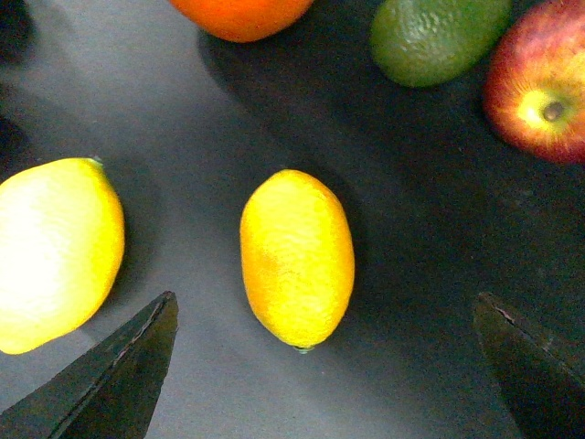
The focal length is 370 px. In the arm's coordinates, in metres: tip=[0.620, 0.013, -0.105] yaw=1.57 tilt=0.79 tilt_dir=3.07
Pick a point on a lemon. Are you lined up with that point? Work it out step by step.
Lemon: at (298, 259)
Going straight down, the gripper lands at: (301, 310)
Offset right in the image ≈ -0.002 m
Offset up in the image ≈ 0.020 m
Image right, in the arm's axes = (cos(yaw), sin(yaw)) = (cos(1.57), sin(1.57)) = (0.001, 1.000)
Image up, in the arm's axes = (-sin(yaw), cos(yaw)) = (-1.000, 0.001)
Move = offset right · image right + offset up · image up = -0.002 · (0.001, 1.000) + 0.020 · (-1.000, 0.001) = (-0.020, -0.002) m
Target = tip + move = (0.620, 0.013) + (-0.020, -0.002) = (0.600, 0.011) m
Distance to move = √((-0.020)² + (-0.002)²) = 0.02010 m
Lined up (within 0.02 m)? 0.02010 ≥ 0.02, so no
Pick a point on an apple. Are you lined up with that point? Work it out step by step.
Apple: at (539, 81)
Going straight down, the gripper lands at: (301, 310)
Offset right in the image ≈ 0.102 m
Offset up in the image ≈ 0.099 m
Image right, in the arm's axes = (cos(yaw), sin(yaw)) = (cos(1.57), sin(1.57)) = (0.001, 1.000)
Image up, in the arm's axes = (-sin(yaw), cos(yaw)) = (-1.000, 0.001)
Move = offset right · image right + offset up · image up = 0.102 · (0.001, 1.000) + 0.099 · (-1.000, 0.001) = (-0.099, 0.102) m
Target = tip + move = (0.620, 0.013) + (-0.099, 0.102) = (0.521, 0.115) m
Distance to move = √((-0.099)² + 0.102²) = 0.142 m
Lined up (within 0.02 m)? 0.142 ≥ 0.02, so no
